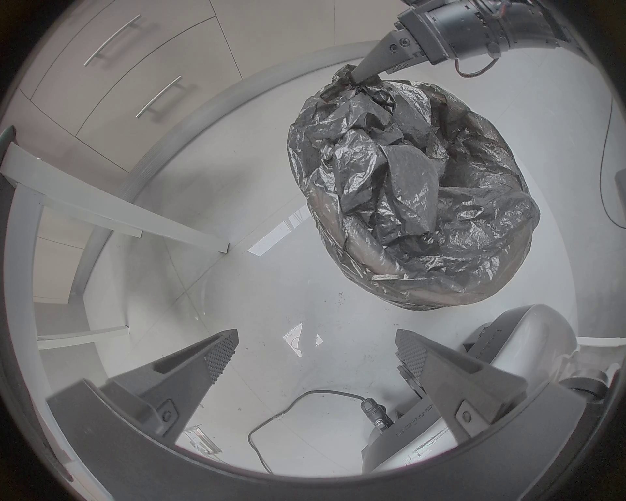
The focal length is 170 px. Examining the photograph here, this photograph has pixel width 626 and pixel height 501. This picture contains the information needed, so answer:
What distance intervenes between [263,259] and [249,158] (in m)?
0.274

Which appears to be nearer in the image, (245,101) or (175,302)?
(175,302)

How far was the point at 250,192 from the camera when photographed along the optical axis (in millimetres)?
386

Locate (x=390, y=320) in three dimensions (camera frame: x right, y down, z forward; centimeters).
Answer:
(16.7, 15.3, 33.2)

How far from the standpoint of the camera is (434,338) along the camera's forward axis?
1.043 feet

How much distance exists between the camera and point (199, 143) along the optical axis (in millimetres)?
419

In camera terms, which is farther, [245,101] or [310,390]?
[245,101]

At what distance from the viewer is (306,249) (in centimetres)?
36.0

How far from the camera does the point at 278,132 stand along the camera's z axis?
0.412m

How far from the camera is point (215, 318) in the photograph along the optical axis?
34.3 cm

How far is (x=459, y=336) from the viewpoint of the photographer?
12.77 inches

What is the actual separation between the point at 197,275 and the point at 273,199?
0.262 m

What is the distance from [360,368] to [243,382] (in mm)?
275

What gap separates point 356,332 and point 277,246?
25.1cm

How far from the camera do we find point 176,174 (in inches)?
15.95

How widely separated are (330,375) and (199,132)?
2.621 ft

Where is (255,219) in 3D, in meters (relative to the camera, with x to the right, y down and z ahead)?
(-0.134, -0.072, 0.375)

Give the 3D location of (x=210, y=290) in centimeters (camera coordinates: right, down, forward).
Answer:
(-24.1, 9.4, 35.3)

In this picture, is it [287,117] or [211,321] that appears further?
[287,117]

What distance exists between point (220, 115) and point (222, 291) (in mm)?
571

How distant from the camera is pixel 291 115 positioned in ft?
1.380
